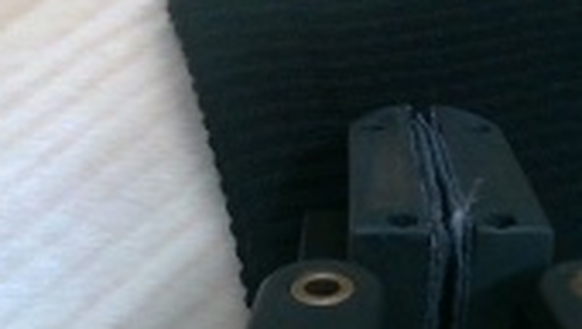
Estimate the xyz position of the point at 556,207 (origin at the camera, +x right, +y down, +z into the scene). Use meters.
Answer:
(0.036, 0.006, 0.098)

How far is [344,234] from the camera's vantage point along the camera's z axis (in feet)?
0.29

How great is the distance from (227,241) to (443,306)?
0.04m

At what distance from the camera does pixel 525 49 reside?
111mm

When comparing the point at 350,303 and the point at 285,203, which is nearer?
the point at 350,303

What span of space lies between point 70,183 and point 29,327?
0.02 meters

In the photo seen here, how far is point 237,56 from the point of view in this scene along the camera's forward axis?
0.341ft

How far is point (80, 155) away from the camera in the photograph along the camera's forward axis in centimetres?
11.7

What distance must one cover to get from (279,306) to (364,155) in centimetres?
2.6

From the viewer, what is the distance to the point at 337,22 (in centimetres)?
11.0

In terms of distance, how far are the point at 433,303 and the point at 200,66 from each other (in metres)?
0.05

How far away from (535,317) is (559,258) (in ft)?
0.10

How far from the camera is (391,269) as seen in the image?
0.245 feet

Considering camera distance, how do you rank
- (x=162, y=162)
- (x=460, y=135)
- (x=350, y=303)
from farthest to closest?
(x=162, y=162) > (x=460, y=135) > (x=350, y=303)

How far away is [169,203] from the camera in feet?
0.37

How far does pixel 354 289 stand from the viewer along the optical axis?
6.9cm

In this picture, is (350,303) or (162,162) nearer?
(350,303)

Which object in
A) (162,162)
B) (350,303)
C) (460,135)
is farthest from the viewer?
(162,162)

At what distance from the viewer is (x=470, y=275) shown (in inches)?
2.91

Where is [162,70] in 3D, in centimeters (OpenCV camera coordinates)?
(-2.0, -1.5, 12.1)

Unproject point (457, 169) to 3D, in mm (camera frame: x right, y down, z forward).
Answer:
(19, 1, 84)

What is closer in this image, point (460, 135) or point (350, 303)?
point (350, 303)

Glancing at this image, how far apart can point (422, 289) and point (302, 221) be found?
0.077 ft
